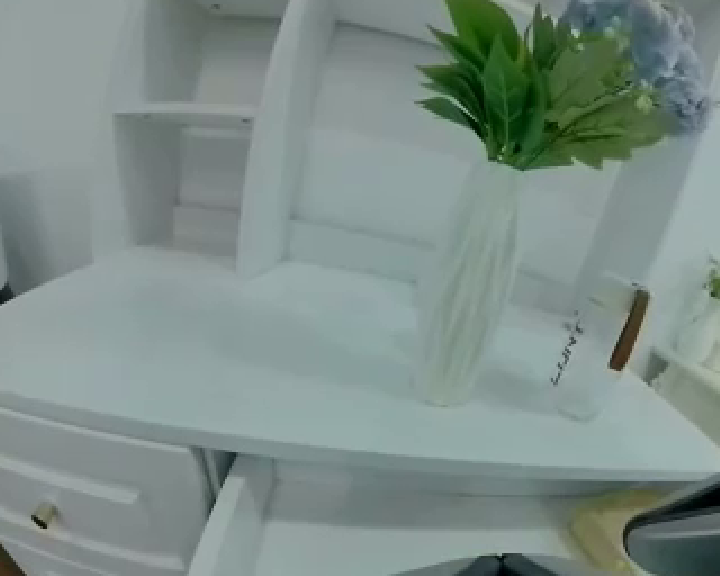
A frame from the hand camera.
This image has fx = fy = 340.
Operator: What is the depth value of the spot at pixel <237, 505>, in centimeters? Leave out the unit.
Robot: 22.7
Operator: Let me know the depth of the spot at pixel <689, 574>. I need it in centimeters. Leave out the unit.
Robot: 6.2
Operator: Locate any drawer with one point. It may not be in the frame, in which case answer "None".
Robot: <358, 552>
